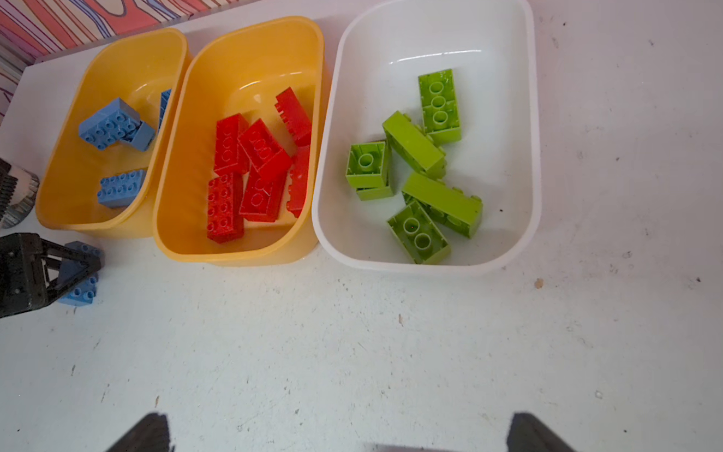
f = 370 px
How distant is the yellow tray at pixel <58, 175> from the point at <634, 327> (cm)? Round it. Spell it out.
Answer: fifty-eight centimetres
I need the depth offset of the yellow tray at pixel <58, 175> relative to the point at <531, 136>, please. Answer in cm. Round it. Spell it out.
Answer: fourteen centimetres
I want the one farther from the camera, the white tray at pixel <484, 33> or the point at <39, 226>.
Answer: the point at <39, 226>
